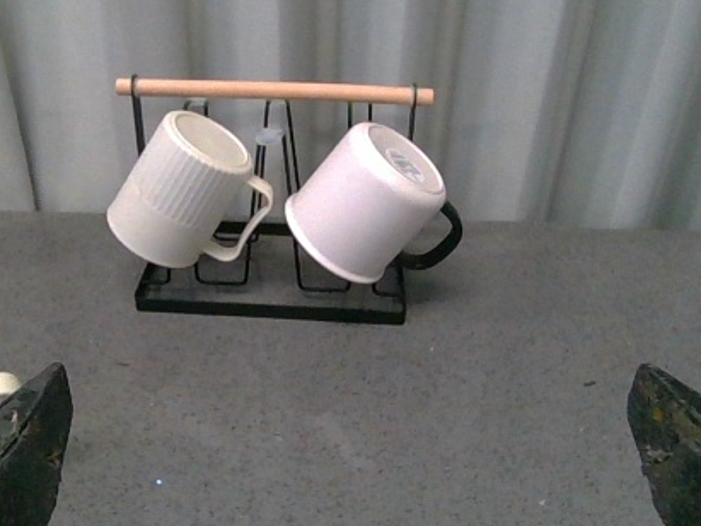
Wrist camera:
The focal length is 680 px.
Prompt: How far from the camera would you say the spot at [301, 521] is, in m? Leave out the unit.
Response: 0.404

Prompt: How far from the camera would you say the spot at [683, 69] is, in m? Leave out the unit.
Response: 0.642

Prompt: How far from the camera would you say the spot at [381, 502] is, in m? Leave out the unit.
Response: 0.421

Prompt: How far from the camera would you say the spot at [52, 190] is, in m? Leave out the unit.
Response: 0.694

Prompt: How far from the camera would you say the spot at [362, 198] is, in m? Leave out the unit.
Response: 0.472

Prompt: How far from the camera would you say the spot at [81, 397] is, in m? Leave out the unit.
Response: 0.473

